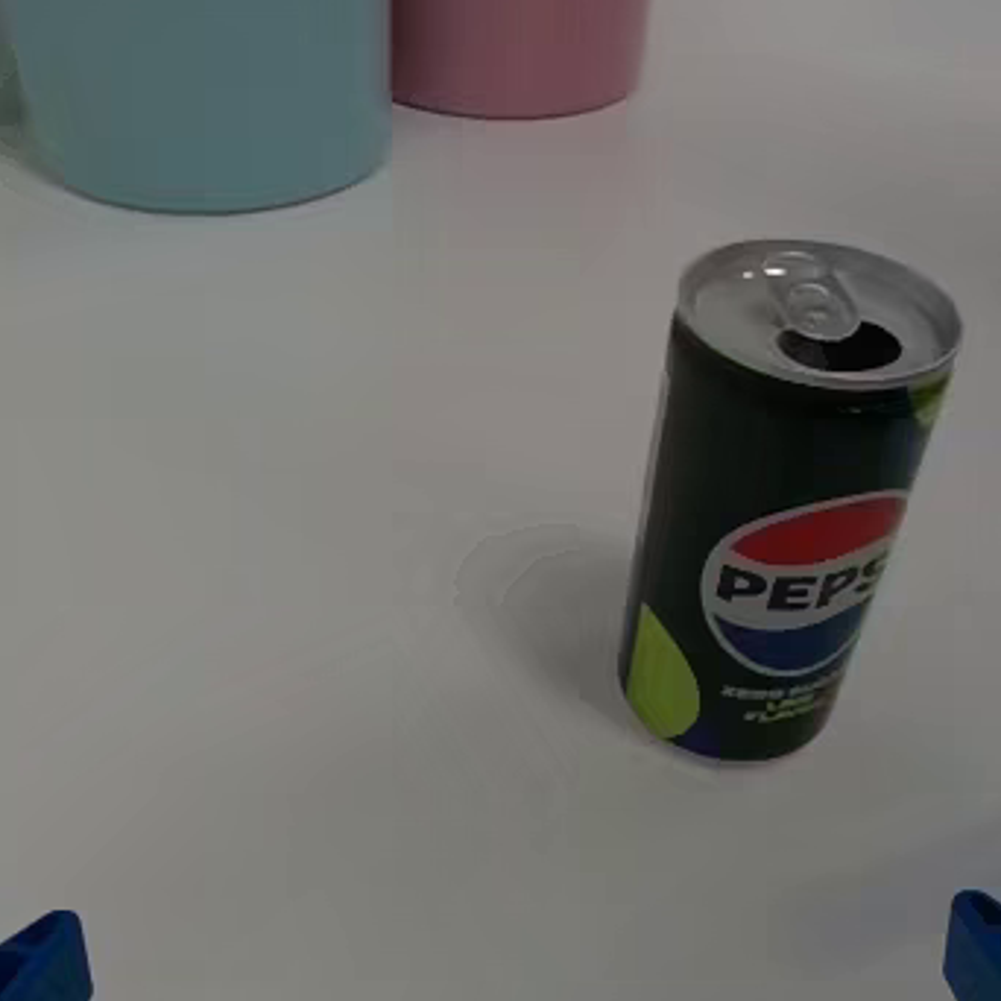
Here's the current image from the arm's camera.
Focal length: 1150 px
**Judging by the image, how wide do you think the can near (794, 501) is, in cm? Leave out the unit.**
4.9

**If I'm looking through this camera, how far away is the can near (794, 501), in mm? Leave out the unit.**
210

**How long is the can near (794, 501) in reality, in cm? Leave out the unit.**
11.3

